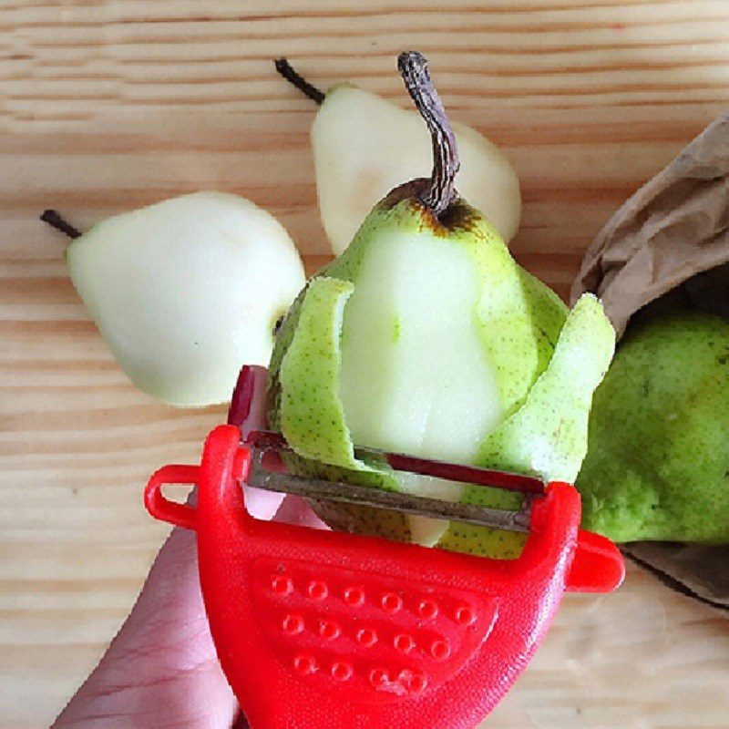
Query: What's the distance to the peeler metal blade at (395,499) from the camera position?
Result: That's 305 mm.
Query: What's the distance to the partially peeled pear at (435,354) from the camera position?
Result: That's 315 mm.
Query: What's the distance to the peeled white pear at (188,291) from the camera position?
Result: That's 399 mm.
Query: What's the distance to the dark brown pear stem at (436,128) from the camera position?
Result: That's 301 mm.
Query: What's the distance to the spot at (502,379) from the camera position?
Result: That's 313 mm.
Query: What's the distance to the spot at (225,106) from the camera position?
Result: That's 429 mm.
